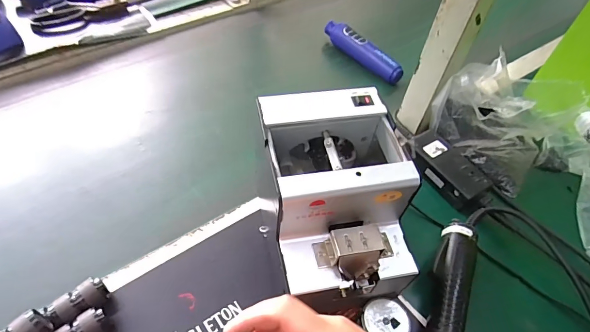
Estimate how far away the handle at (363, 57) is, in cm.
63.9
